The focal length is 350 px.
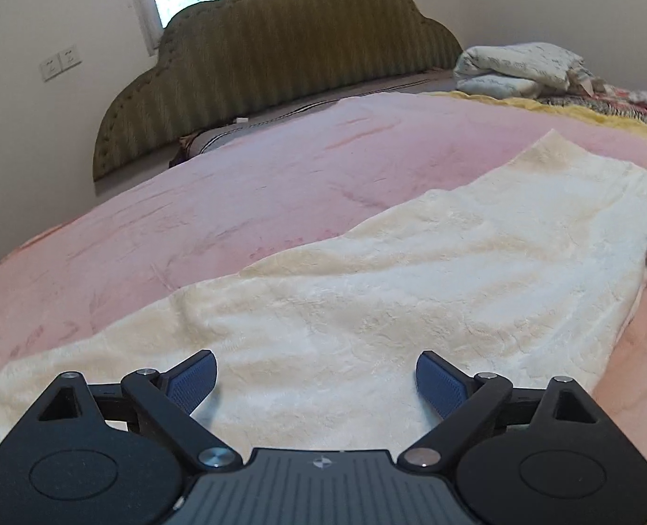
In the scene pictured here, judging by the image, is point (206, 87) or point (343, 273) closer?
point (343, 273)

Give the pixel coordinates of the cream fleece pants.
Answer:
[419, 278]

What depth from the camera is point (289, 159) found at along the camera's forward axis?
1.501 ft

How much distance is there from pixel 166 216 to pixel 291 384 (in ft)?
1.08

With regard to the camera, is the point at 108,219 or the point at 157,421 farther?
the point at 108,219

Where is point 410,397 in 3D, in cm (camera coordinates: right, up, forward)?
(3.6, -5.5, 13.3)

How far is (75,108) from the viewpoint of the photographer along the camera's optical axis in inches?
39.89

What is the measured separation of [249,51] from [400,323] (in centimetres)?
146.3

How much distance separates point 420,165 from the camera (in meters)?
0.35

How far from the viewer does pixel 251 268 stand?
221mm

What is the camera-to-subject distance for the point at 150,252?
328mm

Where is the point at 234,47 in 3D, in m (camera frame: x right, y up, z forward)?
(-0.364, 0.888, 1.215)

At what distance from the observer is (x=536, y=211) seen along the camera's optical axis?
0.729 ft

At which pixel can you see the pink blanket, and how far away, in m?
(183, 203), 0.420 m

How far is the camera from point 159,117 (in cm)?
118.1

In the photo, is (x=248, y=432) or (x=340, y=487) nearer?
(x=340, y=487)

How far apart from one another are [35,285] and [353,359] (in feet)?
1.38

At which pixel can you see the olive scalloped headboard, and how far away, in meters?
(277, 70), 1.347 meters

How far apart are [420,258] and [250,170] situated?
327 mm

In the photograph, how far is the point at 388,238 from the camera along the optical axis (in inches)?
8.57
